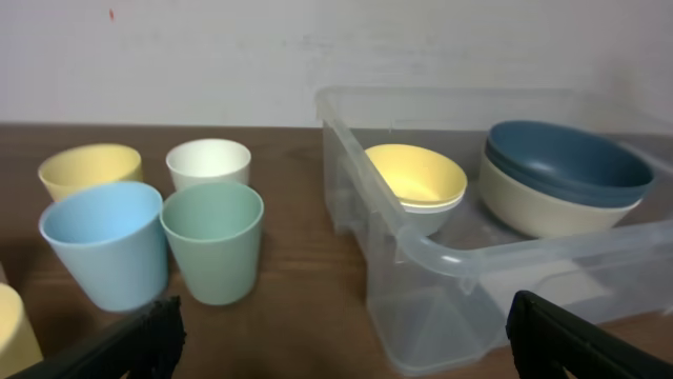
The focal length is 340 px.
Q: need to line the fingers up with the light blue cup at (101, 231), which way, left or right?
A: Left.
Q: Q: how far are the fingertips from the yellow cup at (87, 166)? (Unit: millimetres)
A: Approximately 336 mm.
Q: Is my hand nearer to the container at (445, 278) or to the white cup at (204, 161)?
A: The container.
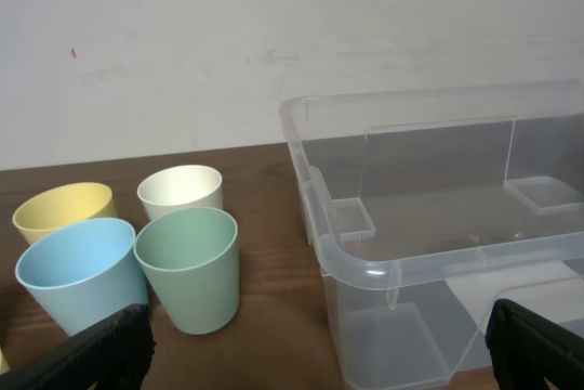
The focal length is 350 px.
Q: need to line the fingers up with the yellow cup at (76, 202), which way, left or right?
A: Left.
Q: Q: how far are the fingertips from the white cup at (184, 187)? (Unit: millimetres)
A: Approximately 303 mm.
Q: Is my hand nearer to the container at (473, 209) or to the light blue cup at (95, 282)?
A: The light blue cup.
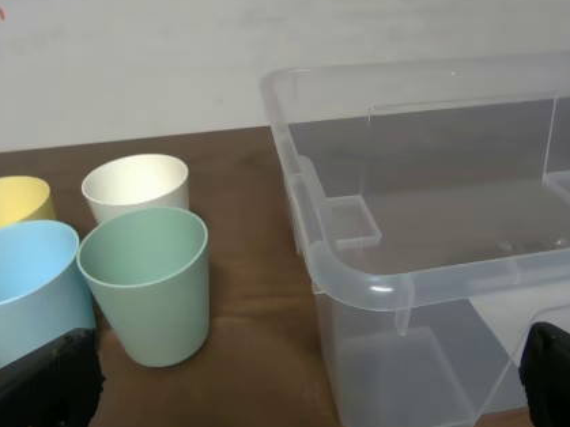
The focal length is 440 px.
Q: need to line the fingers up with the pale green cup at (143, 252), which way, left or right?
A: Left.
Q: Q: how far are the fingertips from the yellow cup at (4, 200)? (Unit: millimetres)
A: Approximately 333 mm.
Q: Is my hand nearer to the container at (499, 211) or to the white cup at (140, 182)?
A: The white cup.
